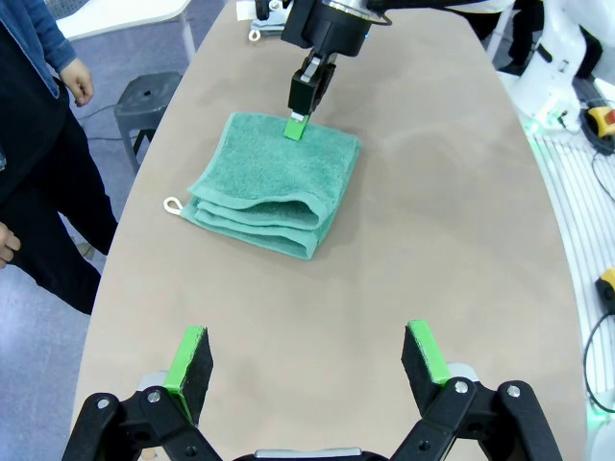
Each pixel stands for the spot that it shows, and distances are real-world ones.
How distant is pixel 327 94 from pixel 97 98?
2.091m

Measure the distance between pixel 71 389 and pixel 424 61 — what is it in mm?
1578

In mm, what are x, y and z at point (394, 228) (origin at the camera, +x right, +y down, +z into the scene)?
(104, -11, 405)

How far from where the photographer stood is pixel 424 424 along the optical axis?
3.05 inches

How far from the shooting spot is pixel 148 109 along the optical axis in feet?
3.888

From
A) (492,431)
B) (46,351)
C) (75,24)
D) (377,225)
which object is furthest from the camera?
(46,351)

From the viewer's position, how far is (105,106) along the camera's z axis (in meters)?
1.850

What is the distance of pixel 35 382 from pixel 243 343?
141.1 centimetres

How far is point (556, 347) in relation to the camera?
330 mm

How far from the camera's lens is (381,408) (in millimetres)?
308

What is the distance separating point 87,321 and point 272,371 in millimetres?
1260

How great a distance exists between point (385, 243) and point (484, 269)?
4.99 inches

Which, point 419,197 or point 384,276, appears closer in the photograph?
point 384,276

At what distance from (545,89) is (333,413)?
80.9 centimetres

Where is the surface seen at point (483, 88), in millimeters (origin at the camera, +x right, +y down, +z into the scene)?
(328, -274, 548)

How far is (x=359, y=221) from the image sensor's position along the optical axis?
0.408m

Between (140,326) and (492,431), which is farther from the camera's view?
(140,326)

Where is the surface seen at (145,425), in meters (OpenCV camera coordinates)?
(-0.049, 0.057, 0.086)

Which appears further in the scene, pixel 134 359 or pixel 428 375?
pixel 134 359

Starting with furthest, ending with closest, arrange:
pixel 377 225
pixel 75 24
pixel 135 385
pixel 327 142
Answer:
pixel 75 24, pixel 327 142, pixel 377 225, pixel 135 385

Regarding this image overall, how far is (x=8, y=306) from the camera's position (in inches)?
47.74

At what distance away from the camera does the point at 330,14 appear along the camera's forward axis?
32.0 cm

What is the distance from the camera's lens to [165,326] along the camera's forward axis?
1.133 ft
